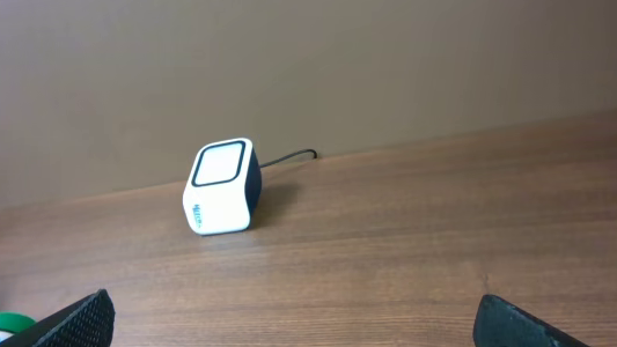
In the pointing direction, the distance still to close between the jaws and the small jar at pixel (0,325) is 18 centimeters.
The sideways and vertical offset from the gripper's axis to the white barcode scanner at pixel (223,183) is 9 centimeters to the left and 14 centimeters down.
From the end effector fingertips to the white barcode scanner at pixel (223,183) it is 41 centimeters.
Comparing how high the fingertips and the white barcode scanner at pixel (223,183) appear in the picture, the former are lower.
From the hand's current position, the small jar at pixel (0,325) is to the left.
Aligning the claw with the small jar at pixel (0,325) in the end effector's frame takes 27 centimeters to the left and 19 centimeters down.
